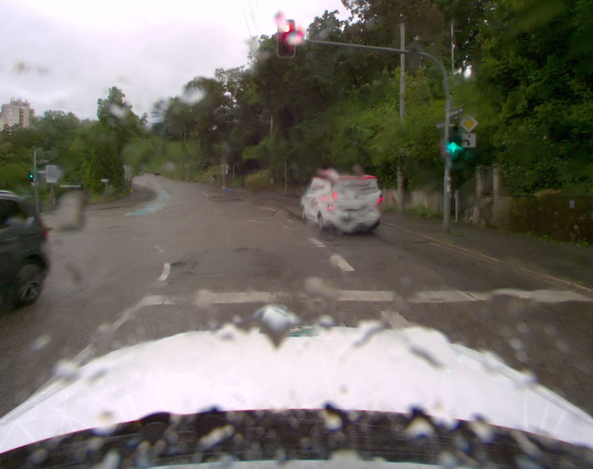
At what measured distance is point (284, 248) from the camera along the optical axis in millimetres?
9374

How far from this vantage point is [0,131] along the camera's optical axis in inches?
2791

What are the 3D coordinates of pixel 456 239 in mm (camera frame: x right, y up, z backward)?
(4319, -105, -10104)

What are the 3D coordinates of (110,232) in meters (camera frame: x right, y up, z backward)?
(-7.31, 0.08, -13.98)

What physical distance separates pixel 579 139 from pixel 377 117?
1230cm

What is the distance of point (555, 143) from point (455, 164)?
18.7ft

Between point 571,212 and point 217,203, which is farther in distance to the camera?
point 217,203

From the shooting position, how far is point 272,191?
42925mm

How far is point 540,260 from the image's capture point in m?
7.42

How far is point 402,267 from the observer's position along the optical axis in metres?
7.32

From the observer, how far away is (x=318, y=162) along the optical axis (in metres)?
28.2

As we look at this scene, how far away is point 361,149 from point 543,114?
1294cm

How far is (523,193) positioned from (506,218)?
3.35ft

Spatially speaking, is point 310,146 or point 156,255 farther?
point 310,146

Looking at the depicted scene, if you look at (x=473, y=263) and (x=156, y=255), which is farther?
(x=156, y=255)

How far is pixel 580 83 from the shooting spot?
8274 millimetres

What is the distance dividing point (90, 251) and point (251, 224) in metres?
6.43

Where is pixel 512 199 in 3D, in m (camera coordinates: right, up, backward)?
(6.35, 1.06, -10.90)

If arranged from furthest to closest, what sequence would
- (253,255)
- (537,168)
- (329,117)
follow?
(329,117)
(537,168)
(253,255)

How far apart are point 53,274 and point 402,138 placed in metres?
14.6

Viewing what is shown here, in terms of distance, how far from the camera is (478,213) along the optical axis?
41.4 ft

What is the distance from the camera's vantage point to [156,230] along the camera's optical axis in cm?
1392

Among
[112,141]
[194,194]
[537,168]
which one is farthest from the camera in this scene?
[194,194]
